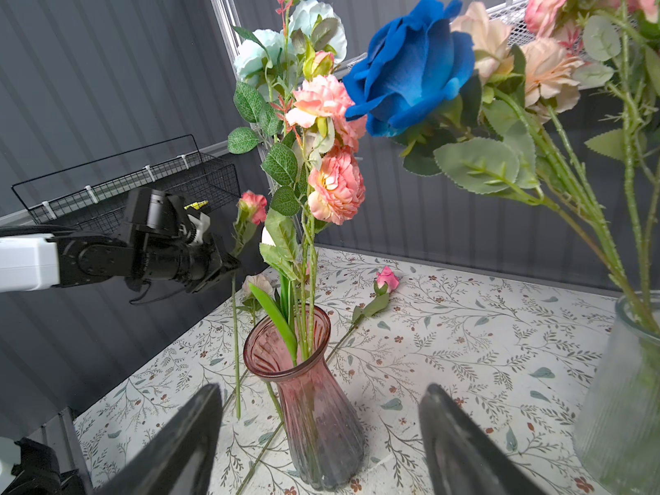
[request] Dragging both straight at the camera, does the deep blue rose at [416, 67] reach it after the pink rose at [337, 196]?
[reply] no
[request] Moving at the same steady speed straight from the camera, which could the gripper reach last, the pink rose at [337, 196] or the deep blue rose at [416, 67]?
[reply] the pink rose
